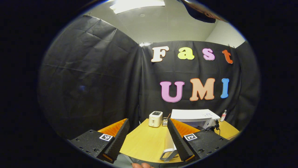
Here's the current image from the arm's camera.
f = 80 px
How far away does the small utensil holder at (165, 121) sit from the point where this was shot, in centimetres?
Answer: 71.5 centimetres
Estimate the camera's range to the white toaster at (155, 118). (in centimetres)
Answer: 66.3 centimetres
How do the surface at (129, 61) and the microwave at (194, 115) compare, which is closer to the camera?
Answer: the microwave at (194, 115)
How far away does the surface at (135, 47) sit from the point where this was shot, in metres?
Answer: 1.023 metres
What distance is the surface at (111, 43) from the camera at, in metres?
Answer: 0.588 metres
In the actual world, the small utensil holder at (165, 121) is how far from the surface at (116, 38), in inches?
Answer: 47.2 inches
